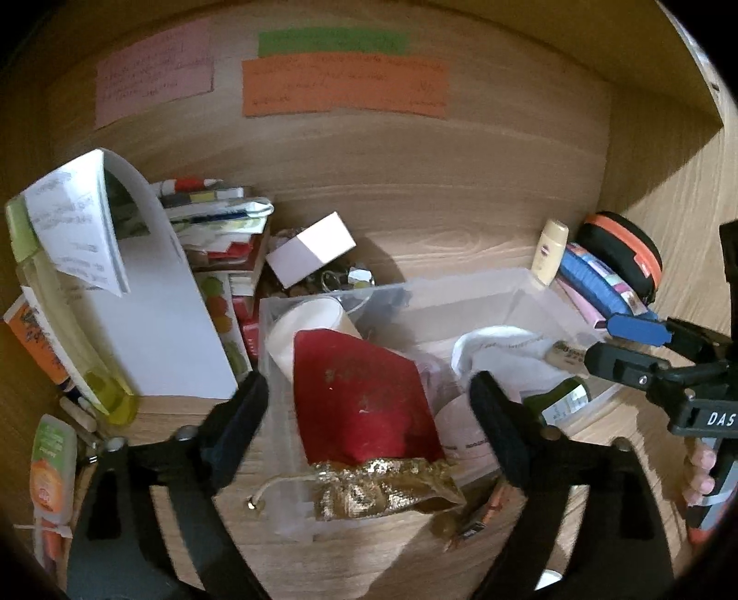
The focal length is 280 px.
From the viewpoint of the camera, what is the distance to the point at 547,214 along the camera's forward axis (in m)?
0.348

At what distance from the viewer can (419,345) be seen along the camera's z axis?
28.1 cm

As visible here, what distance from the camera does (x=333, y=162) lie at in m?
0.257

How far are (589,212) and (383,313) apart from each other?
0.412m

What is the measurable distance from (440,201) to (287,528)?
0.325 m

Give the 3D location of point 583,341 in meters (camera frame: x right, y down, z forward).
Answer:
(0.185, 0.035, 0.195)

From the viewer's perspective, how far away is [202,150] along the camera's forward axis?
211mm

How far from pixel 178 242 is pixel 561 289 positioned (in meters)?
0.468

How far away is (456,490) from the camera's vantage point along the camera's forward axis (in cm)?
9.7

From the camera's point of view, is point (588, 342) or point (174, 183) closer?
point (588, 342)

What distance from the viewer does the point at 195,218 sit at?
0.174 m

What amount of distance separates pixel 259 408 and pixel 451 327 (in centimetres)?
22.1

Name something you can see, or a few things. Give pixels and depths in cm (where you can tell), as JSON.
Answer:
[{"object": "white folder", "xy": [152, 313], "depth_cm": 15.9}, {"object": "pink box", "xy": [312, 249], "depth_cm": 22.9}, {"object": "cream cup", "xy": [309, 323]}, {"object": "yellow-green bottle", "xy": [59, 323]}]

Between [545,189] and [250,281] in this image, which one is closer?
[250,281]

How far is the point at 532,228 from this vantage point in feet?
1.174

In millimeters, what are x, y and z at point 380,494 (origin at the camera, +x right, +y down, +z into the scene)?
(4, 71, 87)

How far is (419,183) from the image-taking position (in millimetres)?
290

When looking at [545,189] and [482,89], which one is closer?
[482,89]
